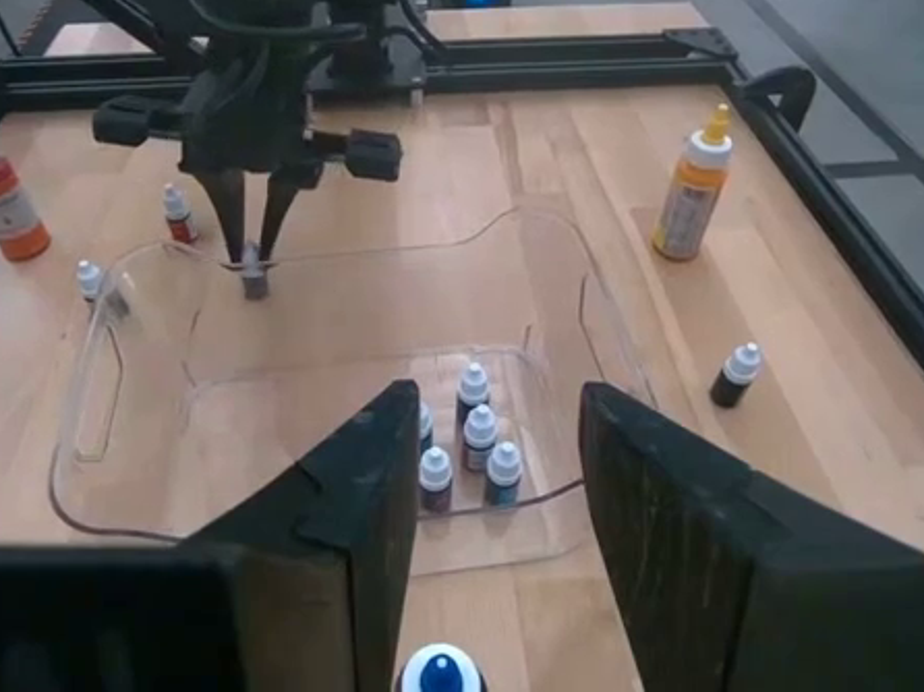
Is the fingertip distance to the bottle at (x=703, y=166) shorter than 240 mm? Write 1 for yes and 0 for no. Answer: 0
